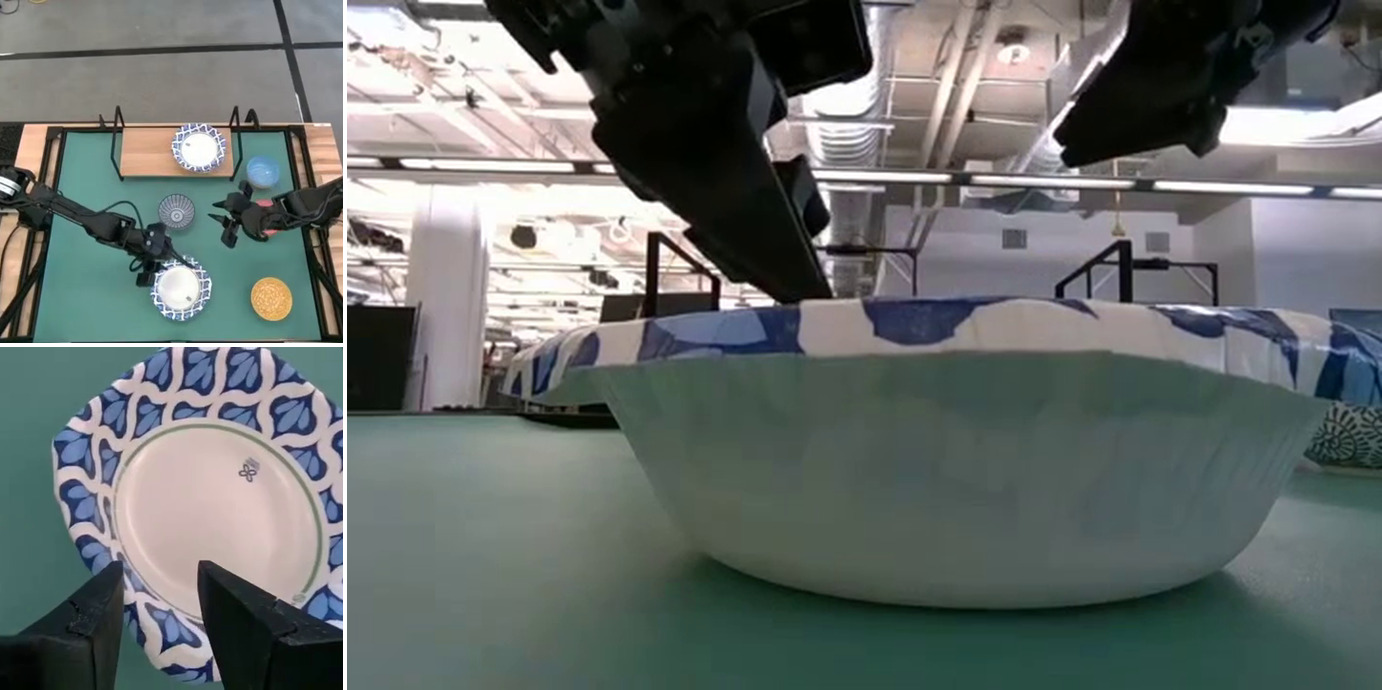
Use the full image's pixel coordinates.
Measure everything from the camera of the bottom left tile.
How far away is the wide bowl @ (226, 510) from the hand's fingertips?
Something like 9.5 centimeters.
